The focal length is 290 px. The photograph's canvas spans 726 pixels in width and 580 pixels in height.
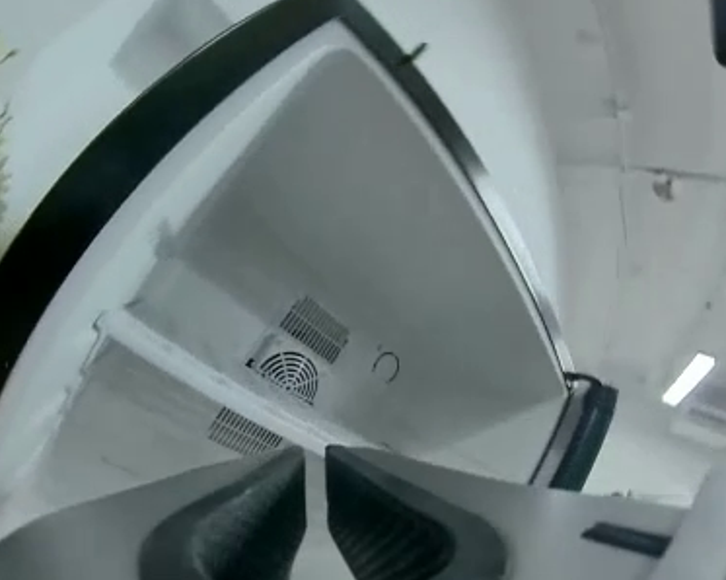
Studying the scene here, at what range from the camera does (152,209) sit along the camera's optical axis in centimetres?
7.2

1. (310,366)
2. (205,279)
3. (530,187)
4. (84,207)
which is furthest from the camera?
(530,187)

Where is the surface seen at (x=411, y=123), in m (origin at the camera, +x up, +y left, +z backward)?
(0.075, -0.024, -0.126)

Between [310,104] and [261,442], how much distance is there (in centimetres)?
32.2

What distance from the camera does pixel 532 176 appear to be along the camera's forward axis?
1.34 meters

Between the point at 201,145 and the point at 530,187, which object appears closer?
the point at 201,145

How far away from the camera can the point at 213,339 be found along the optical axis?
0.861 feet

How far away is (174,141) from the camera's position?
0.229ft

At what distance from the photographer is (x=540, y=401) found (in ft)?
0.95

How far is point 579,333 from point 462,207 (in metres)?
2.94

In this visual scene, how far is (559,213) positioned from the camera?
174.2cm

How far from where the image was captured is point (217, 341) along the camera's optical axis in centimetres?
26.5

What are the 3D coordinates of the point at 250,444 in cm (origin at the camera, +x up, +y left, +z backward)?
(-17.3, 12.1, -28.4)

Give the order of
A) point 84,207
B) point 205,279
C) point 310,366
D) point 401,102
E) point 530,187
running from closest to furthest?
point 84,207 < point 401,102 < point 205,279 < point 310,366 < point 530,187

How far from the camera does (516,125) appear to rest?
117.1 cm

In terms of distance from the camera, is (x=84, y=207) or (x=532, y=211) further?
(x=532, y=211)

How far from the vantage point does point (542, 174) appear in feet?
4.74

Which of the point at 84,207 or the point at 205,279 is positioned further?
the point at 205,279

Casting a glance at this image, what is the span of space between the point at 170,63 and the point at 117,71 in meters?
0.10

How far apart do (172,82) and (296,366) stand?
0.969 ft

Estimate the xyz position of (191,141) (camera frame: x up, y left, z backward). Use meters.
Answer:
(0.046, 0.050, -0.074)

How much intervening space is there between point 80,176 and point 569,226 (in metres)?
2.48

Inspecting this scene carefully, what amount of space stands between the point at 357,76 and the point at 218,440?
1.082ft
